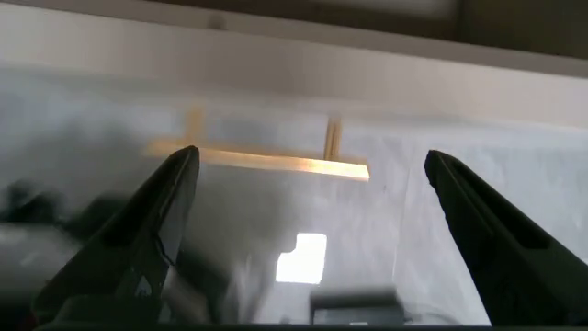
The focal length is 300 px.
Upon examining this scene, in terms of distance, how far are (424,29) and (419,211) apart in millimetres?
150

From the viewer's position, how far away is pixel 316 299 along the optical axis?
28.1 centimetres

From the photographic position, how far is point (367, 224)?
0.869ft

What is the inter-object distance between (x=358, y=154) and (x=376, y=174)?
2.3cm

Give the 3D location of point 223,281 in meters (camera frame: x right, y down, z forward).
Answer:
(-0.063, 0.107, 0.273)

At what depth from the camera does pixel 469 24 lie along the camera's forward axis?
22.4 cm

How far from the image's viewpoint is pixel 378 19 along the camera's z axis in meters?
0.23

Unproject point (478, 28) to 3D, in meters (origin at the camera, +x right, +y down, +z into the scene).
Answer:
(0.134, -0.098, 0.216)

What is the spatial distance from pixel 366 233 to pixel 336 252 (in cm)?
3.1

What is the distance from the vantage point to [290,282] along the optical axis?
27.7 centimetres

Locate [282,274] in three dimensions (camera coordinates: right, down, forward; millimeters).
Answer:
(-9, 102, 276)

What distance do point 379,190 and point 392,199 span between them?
0.049 ft

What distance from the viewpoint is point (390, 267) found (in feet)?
0.90

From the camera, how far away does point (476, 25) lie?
0.22 metres

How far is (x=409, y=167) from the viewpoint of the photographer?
25.1cm

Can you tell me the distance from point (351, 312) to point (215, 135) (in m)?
0.21

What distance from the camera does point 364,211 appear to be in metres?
0.26

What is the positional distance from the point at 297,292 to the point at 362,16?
244 mm
